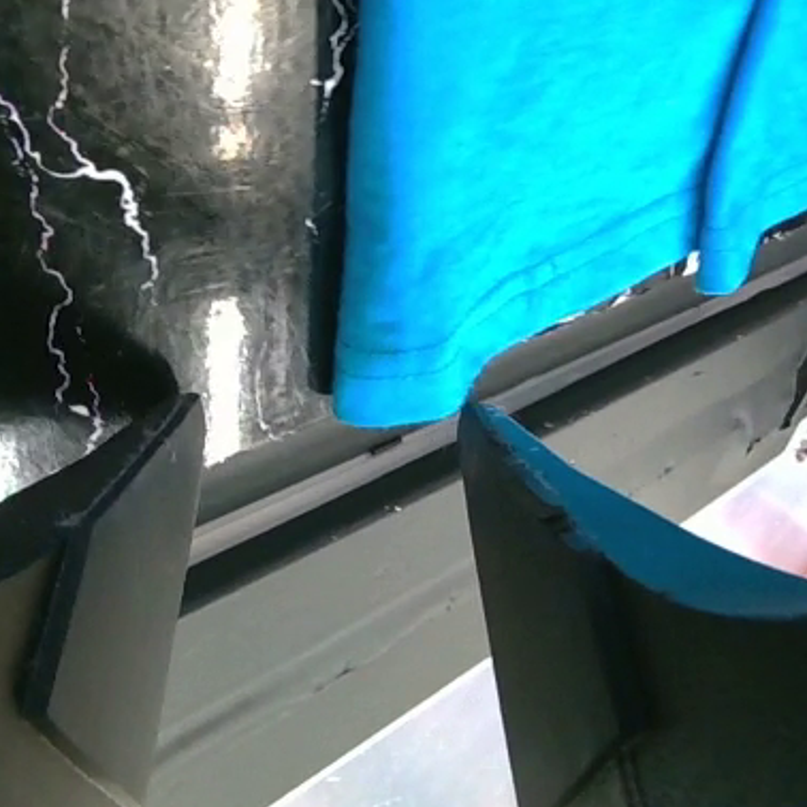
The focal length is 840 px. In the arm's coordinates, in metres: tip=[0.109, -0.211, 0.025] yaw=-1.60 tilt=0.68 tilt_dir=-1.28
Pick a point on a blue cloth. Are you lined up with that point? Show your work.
Blue cloth: at (643, 7)
Where the gripper would land if lowered straight down: (271, 363)
Error right in the image: about 0.089 m
Error up in the image: about 0.053 m
Image right, in the arm's axes = (cos(yaw), sin(yaw)) = (cos(-1.60), sin(-1.60)) = (-0.029, -1.000)
Image up, in the arm's axes = (-sin(yaw), cos(yaw)) = (1.000, -0.029)
Move = error right * image right + error up * image up = 0.089 * (-0.029, -1.000) + 0.053 * (1.000, -0.029) = (0.050, -0.091) m
Target = tip + move = (0.109, -0.211) + (0.050, -0.091) = (0.159, -0.302) m
Length of the move = sqrt(0.050^2 + (-0.091)^2) = 0.104 m
Lined up (within 0.02 m)? 0.104 >= 0.02, so no
